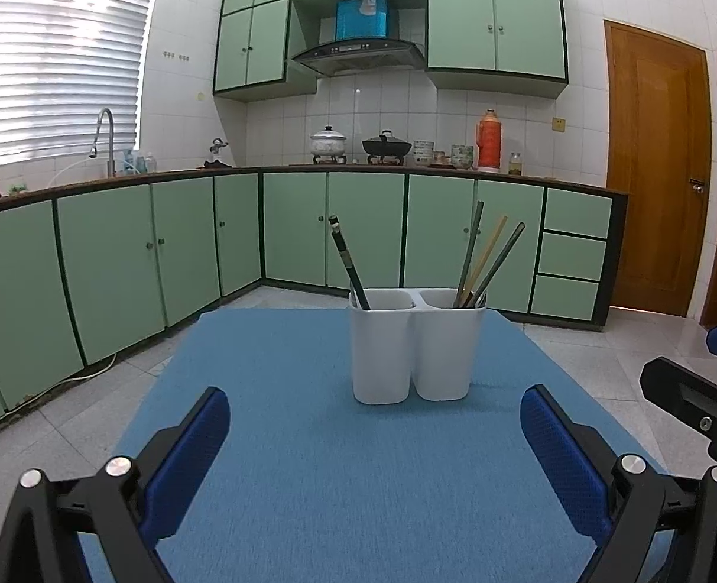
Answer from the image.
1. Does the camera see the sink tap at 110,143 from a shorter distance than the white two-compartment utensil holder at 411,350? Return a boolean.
false
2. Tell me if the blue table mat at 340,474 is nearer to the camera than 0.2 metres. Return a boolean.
false
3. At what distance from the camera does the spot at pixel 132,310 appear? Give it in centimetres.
137.0 centimetres
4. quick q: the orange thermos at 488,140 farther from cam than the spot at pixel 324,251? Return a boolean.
false
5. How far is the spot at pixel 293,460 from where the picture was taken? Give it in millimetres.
317 millimetres
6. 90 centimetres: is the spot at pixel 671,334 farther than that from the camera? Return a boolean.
true
